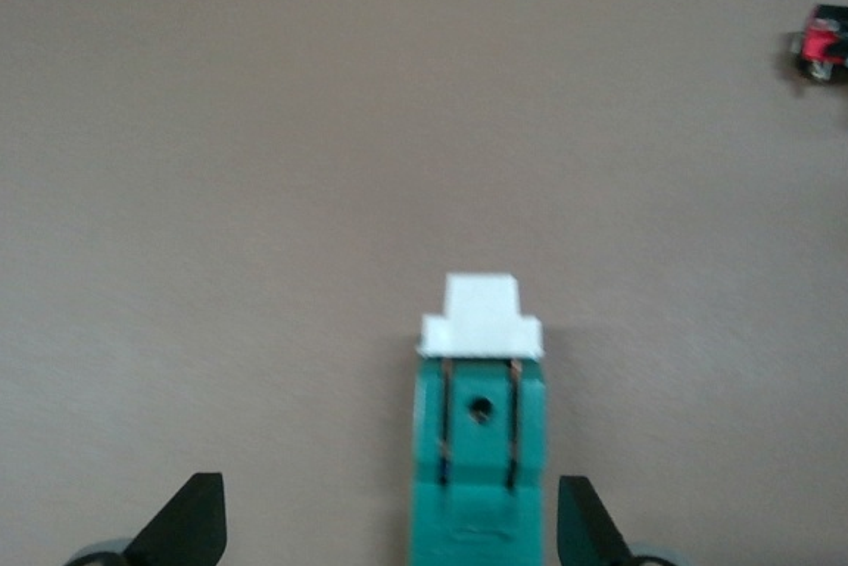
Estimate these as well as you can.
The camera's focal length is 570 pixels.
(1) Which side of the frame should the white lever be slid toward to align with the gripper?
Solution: Left
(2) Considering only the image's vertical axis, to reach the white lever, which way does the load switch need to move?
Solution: Up
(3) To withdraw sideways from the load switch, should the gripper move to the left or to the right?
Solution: Left
